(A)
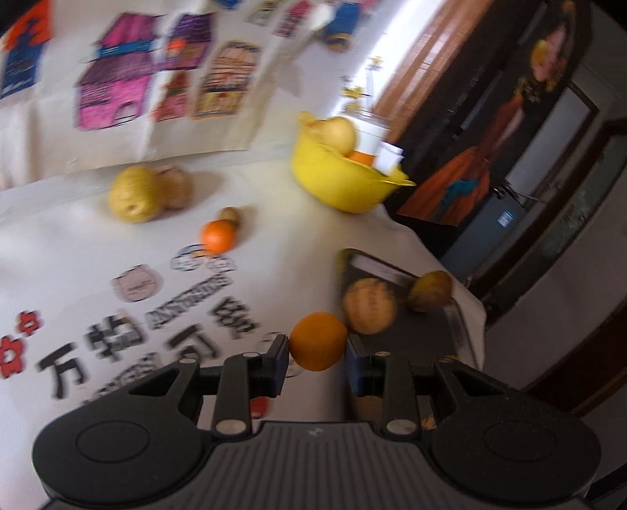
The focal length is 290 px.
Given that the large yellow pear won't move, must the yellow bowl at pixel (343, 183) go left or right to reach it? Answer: left
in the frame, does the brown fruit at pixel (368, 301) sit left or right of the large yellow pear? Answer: right
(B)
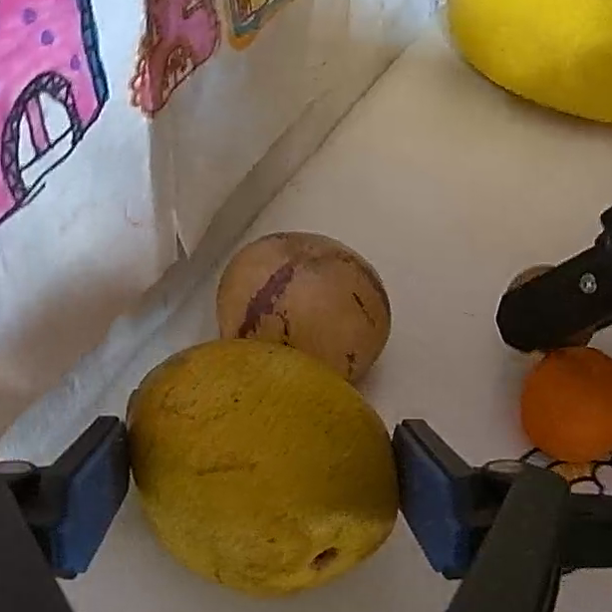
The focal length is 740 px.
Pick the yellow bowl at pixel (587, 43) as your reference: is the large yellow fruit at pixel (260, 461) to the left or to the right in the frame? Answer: left
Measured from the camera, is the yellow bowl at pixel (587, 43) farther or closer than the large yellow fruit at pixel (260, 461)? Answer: farther
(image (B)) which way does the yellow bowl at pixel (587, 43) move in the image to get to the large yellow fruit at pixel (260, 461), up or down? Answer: down
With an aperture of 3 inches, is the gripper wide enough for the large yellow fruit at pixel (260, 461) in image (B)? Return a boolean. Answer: true
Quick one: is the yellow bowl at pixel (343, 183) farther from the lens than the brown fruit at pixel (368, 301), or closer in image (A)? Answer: farther
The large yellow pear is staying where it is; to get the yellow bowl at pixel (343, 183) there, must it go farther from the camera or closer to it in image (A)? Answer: closer
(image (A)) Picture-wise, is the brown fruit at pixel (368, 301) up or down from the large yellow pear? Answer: down
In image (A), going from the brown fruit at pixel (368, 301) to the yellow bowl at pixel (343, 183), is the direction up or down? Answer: up
